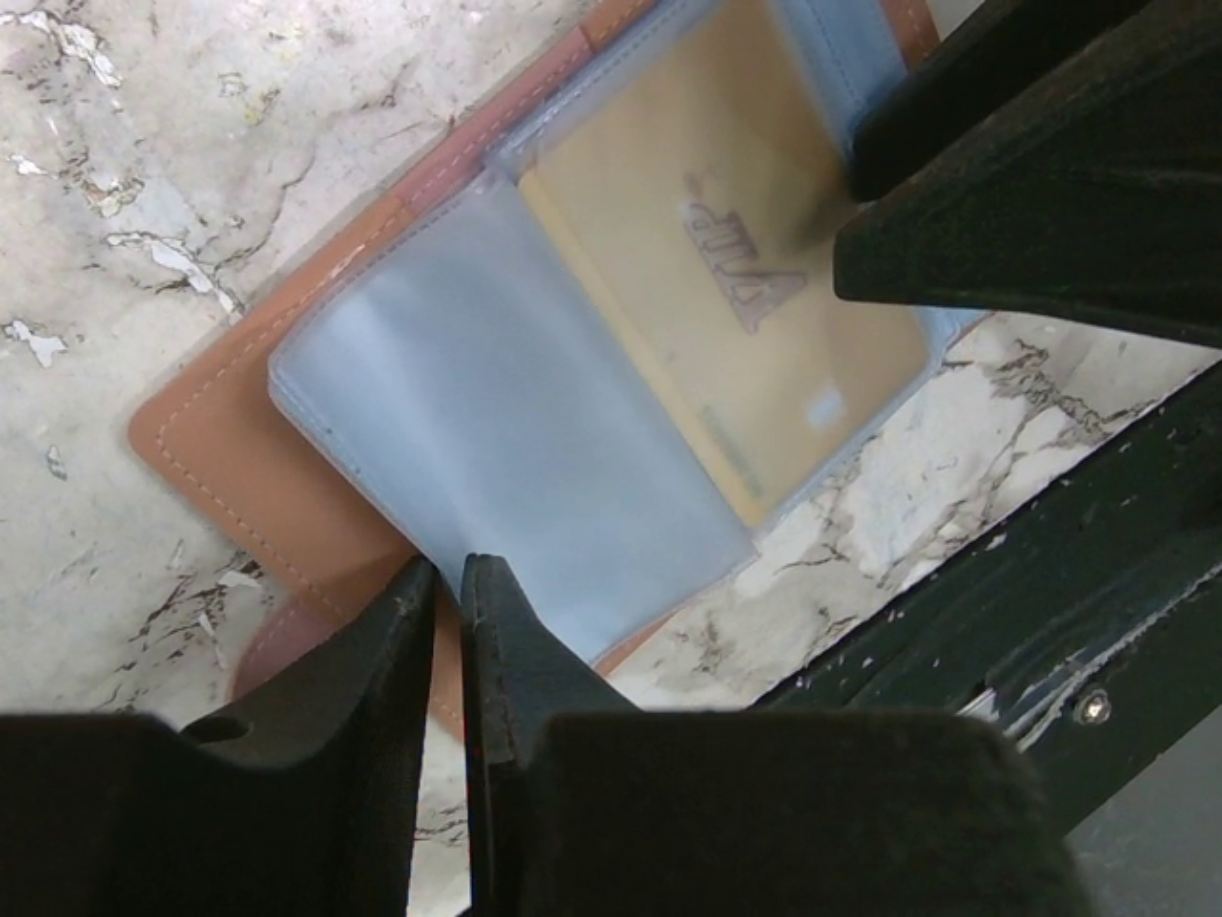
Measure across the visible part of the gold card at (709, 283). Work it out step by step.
True size ≈ 5.2 cm
Endpoints: (622, 343), (845, 191)
Apparent size = √((845 - 622)² + (343 - 191)²) = 270 px
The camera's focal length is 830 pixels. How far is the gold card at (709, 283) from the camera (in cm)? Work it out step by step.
Distance = focal length · true size / apparent size = 830 · 5.2 / 270 = 16.0 cm
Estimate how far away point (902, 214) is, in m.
0.124
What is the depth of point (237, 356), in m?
0.135
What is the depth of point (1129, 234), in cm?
11.4
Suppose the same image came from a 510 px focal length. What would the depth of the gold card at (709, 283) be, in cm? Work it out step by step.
Distance = focal length · true size / apparent size = 510 · 5.2 / 270 = 9.8 cm
